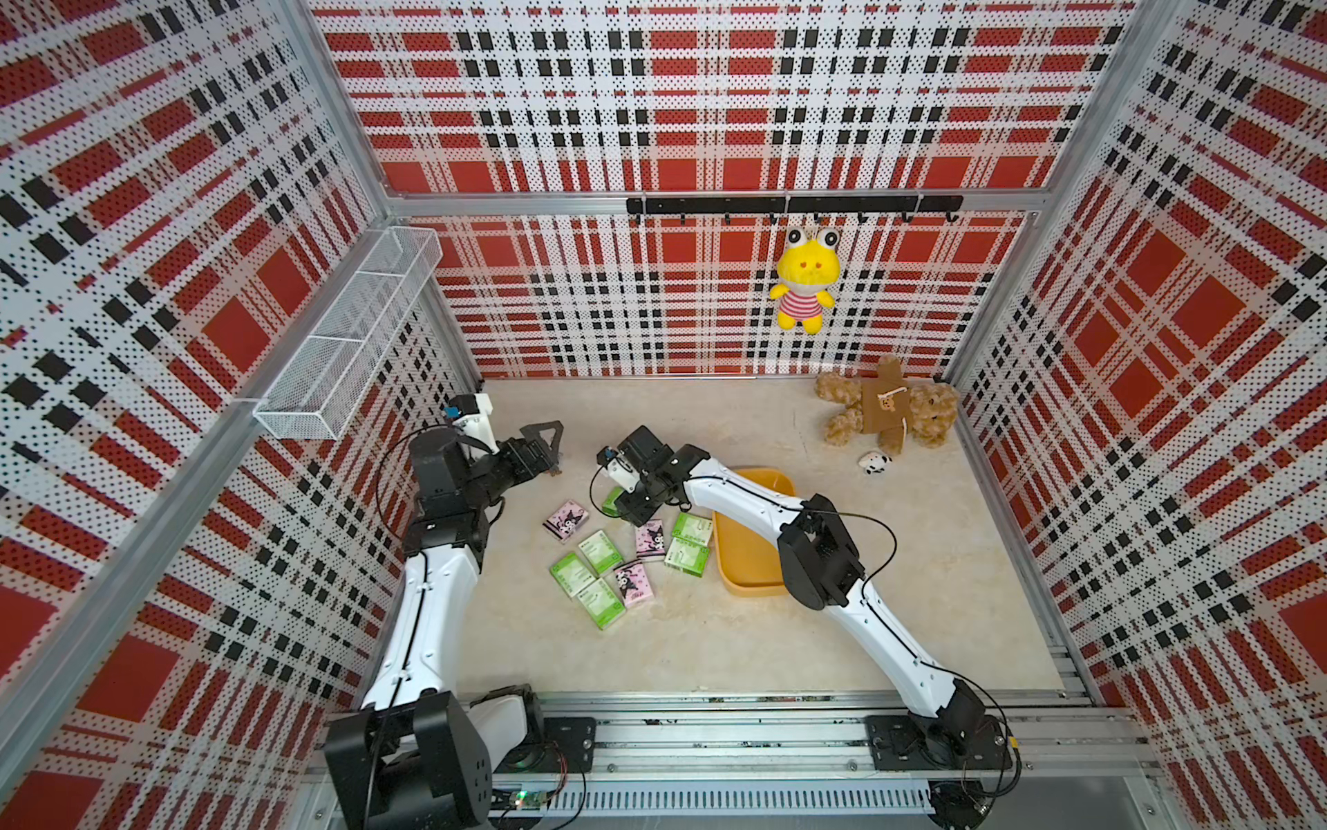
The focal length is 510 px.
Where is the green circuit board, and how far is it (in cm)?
(523, 799), 70.2 cm
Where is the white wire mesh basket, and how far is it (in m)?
(316, 397), 0.696 m
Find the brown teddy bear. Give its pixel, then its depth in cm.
(885, 404), 108.7 cm
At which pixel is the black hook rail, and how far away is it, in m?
(905, 205), 0.899 m
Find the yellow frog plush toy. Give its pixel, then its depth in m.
(808, 268), 0.936 m
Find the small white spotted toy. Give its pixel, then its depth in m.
(871, 463), 1.061 m
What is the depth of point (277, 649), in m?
0.684
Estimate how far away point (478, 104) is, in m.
0.803
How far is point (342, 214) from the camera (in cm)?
82.4
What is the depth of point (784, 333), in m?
1.211
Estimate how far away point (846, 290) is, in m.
1.106
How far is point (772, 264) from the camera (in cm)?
104.3
